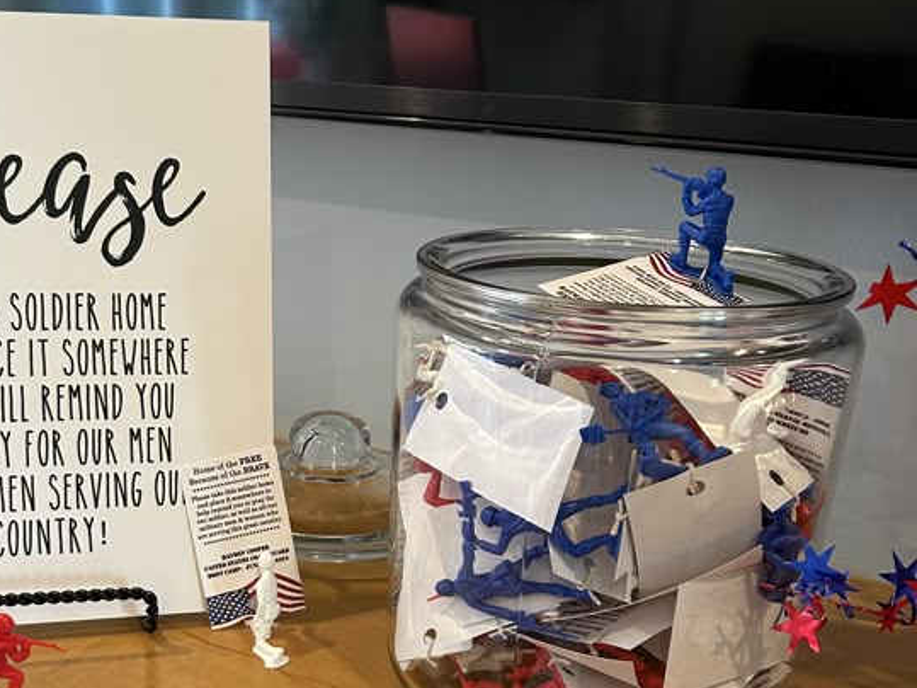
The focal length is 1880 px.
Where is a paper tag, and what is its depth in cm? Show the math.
Position in the image: (642, 285)
Opposite edges: (545, 280), (740, 297)
Apparent size = √((740 − 545)² + (297 − 280)²) = 196 px
Actual size ≈ 7.1 cm
Depth = focal length × actual size / apparent size = 1880 × 7.1 / 196 = 68.1 cm
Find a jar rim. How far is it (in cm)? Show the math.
Position in the image: (618, 247)
Opposite edges: (417, 258), (853, 288)
Apparent size = √((853 − 417)² + (288 − 258)²) = 437 px
Actual size ≈ 17.2 cm
Depth = focal length × actual size / apparent size = 1880 × 17.2 / 437 = 74.0 cm
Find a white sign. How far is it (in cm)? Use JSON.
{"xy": [17, 298], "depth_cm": 74.8}
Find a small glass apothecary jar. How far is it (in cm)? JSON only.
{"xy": [611, 494], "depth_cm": 64.3}
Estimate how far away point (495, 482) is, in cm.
65.0
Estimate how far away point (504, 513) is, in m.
0.66
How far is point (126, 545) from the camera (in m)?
0.77
